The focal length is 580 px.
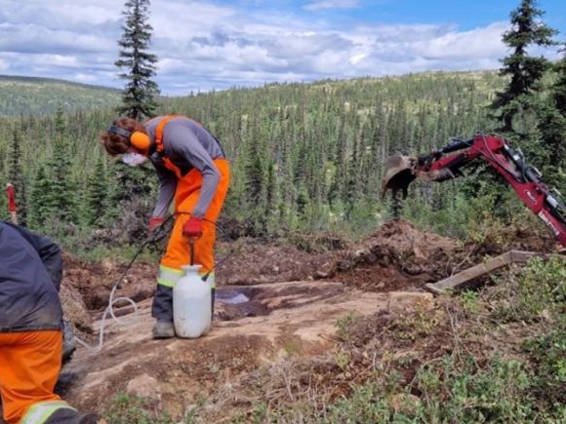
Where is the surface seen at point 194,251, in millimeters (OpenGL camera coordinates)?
(-774, -354, -5169)

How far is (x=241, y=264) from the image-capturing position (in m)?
12.2

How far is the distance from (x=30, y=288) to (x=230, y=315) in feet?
10.4

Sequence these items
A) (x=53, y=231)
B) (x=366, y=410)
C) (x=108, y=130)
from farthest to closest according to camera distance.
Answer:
(x=53, y=231) > (x=108, y=130) > (x=366, y=410)

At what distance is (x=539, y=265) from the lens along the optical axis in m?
4.50

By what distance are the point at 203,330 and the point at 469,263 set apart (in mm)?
3684

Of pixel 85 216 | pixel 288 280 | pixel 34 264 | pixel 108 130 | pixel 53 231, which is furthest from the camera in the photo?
pixel 85 216

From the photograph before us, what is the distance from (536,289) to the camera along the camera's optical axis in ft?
14.6

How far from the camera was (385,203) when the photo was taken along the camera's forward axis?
61.5 metres

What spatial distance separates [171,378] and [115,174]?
76.3 ft

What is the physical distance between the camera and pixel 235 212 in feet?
113

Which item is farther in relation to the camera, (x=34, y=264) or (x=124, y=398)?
(x=34, y=264)

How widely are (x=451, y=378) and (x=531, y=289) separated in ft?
4.46

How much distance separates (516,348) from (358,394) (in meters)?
1.44

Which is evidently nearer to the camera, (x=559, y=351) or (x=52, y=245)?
(x=559, y=351)

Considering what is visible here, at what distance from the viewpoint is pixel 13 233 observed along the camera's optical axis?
14.5 feet

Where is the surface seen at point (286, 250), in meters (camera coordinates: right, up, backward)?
(0.09, -0.88, -13.38)

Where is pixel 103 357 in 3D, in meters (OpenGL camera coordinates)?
(-1.58, -1.29, -5.26)

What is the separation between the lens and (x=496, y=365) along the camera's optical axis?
11.7 ft

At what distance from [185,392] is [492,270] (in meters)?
3.15

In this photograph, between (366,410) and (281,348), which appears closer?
(366,410)

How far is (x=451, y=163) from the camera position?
19.6ft

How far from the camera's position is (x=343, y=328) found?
4.86 meters
